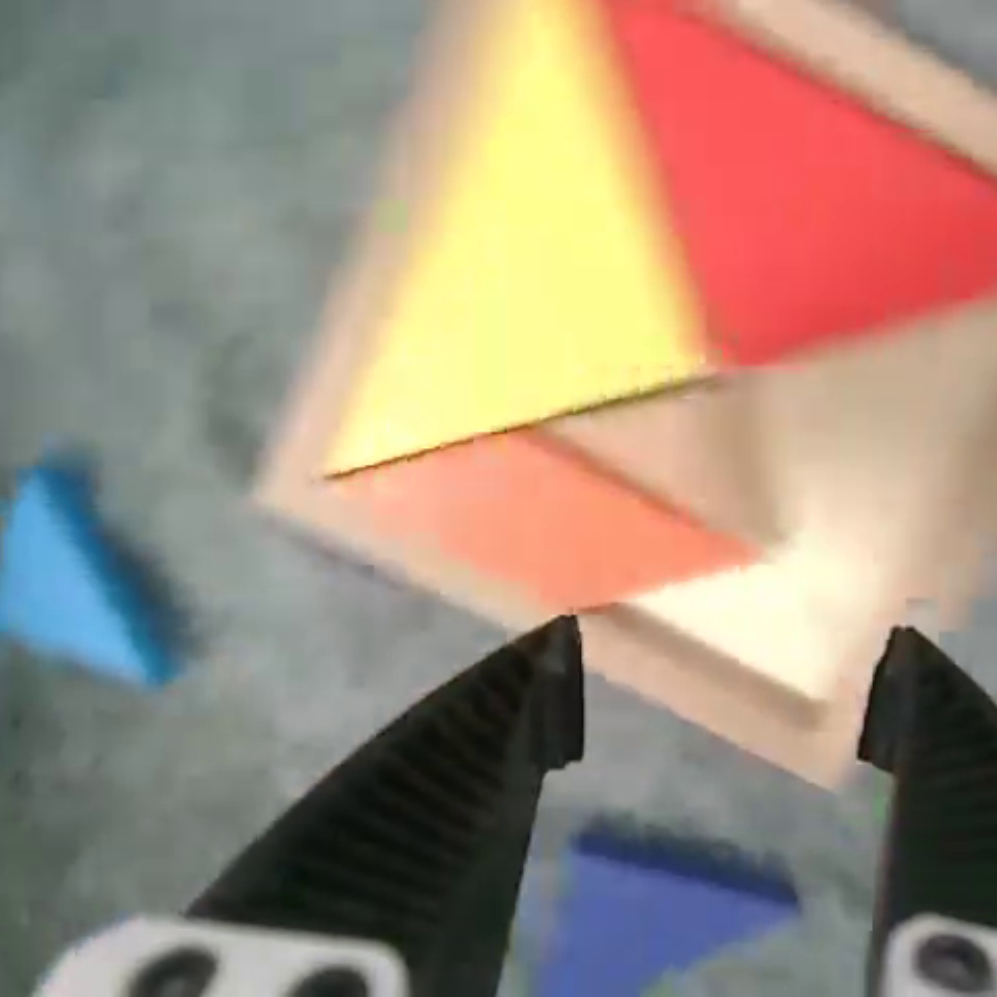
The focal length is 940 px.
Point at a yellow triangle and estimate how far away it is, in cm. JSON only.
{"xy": [545, 302], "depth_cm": 16.2}
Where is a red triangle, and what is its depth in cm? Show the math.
Pixel: (827, 223)
Edges: (725, 362), (867, 108)
Size in the image = sqrt((867 - 725)**2 + (362 - 108)**2) = 291 px
Real size ~ 4.6 cm
Depth = focal length * real size / size in the image = 940 * 4.6 / 291 = 14.9 cm
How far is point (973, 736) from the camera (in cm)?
10.4
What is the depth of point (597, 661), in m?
0.183
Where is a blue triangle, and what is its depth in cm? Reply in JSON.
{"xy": [61, 597], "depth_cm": 18.2}
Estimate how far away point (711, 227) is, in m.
0.158
